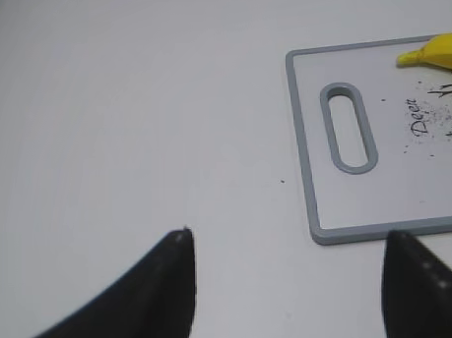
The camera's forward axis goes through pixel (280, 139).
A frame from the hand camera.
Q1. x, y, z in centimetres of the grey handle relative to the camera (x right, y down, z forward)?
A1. (5.2, -4.8, 48.2)

